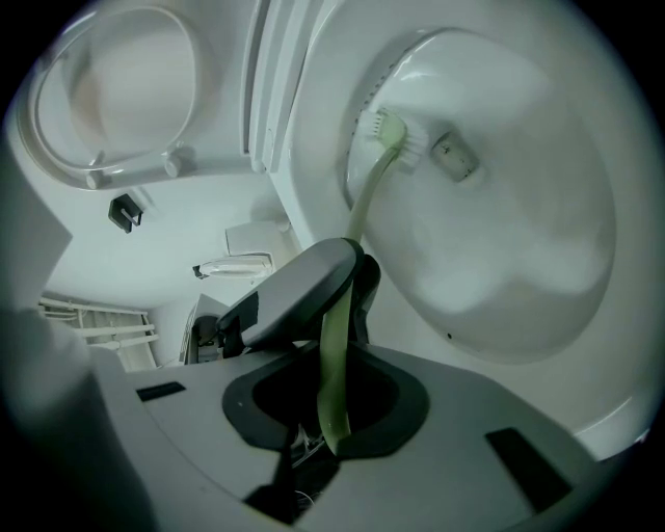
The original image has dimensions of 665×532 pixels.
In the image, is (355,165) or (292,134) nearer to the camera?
(292,134)

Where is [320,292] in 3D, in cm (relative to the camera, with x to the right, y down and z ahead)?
(-0.5, 1.5, 8.3)

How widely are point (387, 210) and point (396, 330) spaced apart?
8.01 inches

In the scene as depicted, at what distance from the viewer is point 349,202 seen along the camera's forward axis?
265 mm

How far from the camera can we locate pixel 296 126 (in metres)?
0.181

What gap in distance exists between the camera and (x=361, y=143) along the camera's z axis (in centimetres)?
24.2

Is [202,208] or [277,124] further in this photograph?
[202,208]

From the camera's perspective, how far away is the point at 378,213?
0.856 feet

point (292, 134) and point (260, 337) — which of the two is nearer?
point (260, 337)

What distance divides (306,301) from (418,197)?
0.306 meters

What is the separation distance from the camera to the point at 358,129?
0.226 meters

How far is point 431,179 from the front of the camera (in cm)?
26.7

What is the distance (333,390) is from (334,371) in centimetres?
1.2

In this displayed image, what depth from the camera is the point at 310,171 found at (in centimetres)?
22.9

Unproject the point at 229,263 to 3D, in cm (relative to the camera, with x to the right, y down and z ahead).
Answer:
(-61.8, -0.8, 86.1)

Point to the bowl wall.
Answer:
(540, 208)

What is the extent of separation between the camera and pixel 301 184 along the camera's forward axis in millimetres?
226

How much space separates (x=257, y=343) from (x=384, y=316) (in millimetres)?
144
